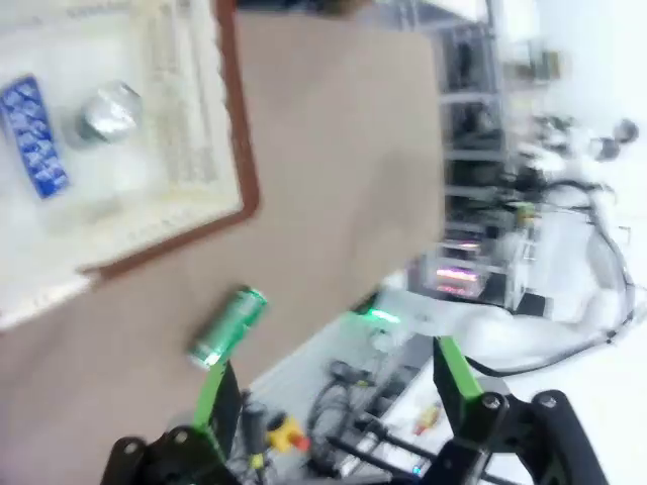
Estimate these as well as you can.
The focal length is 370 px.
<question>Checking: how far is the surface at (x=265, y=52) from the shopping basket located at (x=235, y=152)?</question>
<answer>0.33 metres.</answer>
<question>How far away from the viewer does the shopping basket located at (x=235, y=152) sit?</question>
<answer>0.31 metres.</answer>
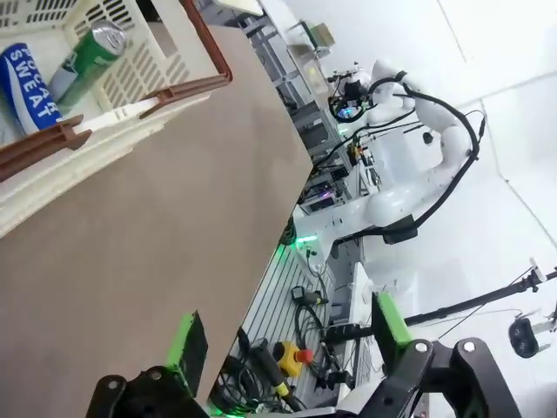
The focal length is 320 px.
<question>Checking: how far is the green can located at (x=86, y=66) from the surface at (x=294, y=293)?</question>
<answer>0.97 metres.</answer>
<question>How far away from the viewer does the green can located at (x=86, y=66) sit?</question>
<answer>0.29 metres.</answer>
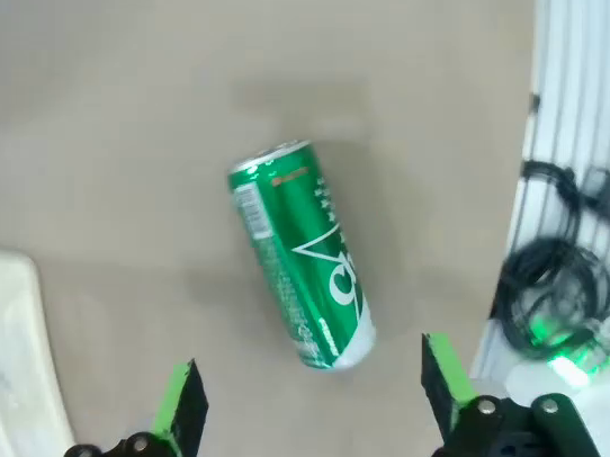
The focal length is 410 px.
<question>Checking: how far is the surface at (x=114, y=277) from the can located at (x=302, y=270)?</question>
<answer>0.13 metres.</answer>
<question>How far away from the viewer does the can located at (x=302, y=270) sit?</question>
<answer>0.22 metres.</answer>
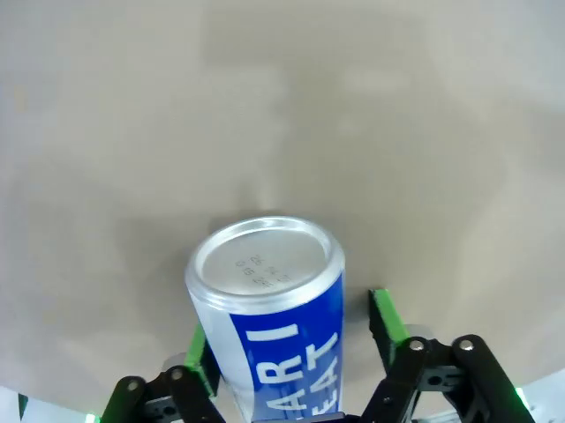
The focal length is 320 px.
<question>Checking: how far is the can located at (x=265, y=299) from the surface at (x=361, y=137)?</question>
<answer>0.07 metres.</answer>
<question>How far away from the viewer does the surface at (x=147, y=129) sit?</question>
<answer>0.11 metres.</answer>
